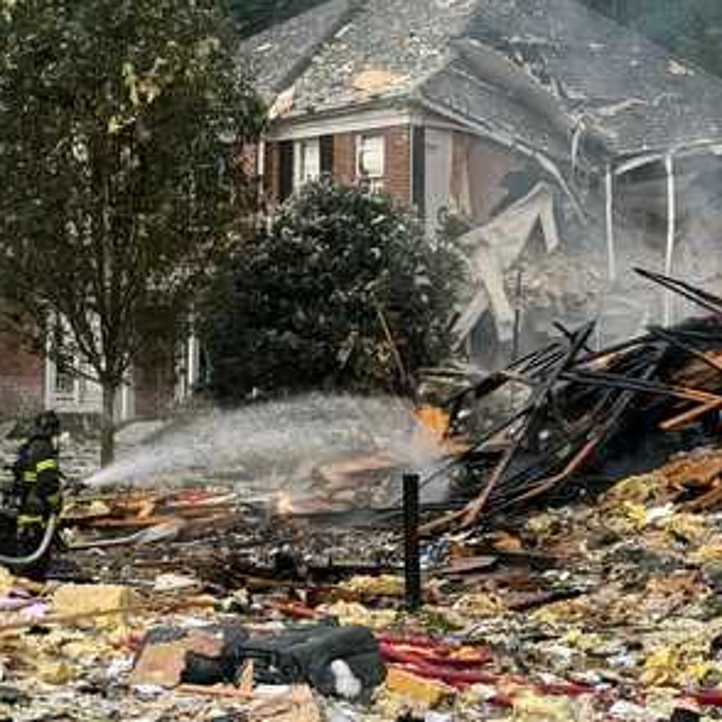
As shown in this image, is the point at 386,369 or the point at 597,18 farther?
the point at 597,18

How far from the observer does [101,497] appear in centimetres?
2362

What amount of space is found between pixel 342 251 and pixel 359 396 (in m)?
2.41

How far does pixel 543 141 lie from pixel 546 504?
53.9ft

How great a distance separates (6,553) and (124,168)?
458 inches

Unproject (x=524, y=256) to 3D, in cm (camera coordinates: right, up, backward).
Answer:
(251, 160, -3490)

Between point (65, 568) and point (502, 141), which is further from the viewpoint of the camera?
point (502, 141)

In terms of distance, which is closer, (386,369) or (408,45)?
(386,369)

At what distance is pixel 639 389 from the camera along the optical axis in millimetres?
21704

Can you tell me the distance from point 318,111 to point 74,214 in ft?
31.7

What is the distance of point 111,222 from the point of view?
28825mm

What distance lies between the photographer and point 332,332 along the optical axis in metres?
31.2

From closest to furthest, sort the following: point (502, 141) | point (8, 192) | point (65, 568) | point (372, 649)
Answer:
1. point (372, 649)
2. point (65, 568)
3. point (8, 192)
4. point (502, 141)

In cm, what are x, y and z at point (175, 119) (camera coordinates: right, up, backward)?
(-239, 311, -2907)

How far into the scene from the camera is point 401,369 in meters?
30.2

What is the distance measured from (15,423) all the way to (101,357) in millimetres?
9026

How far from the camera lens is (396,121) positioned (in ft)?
119

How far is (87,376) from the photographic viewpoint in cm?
2974

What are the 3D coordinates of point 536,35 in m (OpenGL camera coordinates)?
(2.95, 5.48, -38.46)

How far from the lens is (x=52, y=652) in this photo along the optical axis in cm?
1388

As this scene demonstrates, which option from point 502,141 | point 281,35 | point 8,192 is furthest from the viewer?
point 281,35

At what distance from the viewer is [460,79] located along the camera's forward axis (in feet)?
121

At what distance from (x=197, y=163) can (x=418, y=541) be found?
37.7 ft
